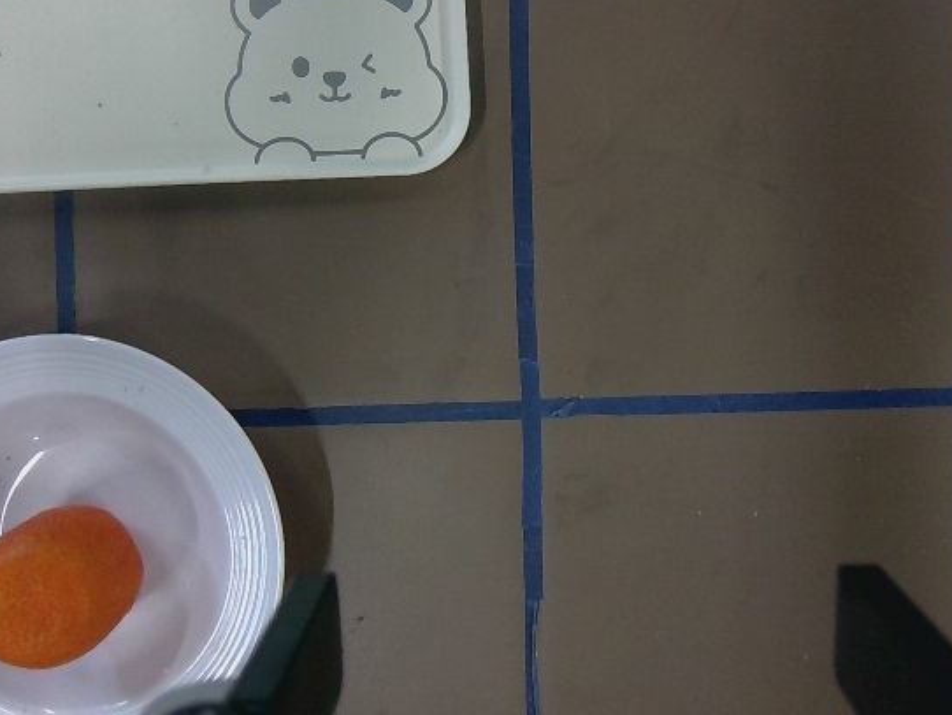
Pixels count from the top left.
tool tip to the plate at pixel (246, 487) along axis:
0.24 m
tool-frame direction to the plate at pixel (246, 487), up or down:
down
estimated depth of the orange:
0.37 m
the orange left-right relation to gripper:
left
